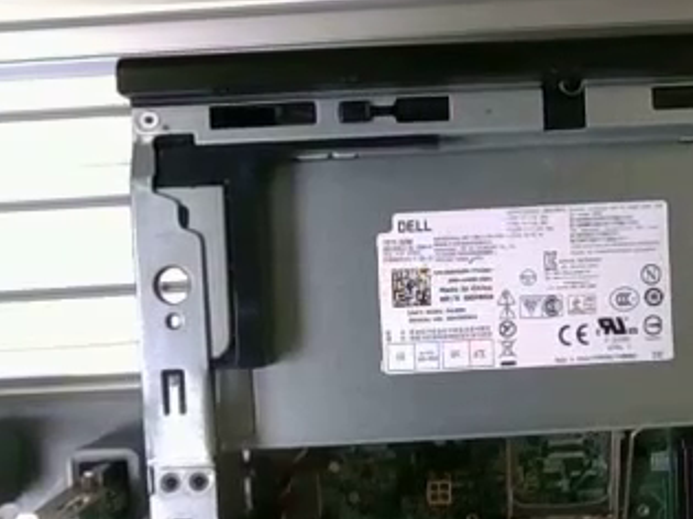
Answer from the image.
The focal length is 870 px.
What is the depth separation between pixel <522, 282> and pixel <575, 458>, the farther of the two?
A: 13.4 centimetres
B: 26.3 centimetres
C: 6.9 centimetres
A: 13.4 centimetres
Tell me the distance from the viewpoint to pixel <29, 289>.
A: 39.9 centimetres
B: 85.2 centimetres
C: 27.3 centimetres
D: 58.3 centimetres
A: 39.9 centimetres
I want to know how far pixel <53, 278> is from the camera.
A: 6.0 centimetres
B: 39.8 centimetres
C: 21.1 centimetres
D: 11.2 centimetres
B: 39.8 centimetres
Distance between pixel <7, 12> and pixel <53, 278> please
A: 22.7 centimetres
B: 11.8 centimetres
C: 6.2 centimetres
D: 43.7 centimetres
B: 11.8 centimetres
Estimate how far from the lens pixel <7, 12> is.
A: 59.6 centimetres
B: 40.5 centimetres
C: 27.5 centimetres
B: 40.5 centimetres
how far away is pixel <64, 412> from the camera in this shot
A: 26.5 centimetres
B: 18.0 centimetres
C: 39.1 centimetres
C: 39.1 centimetres
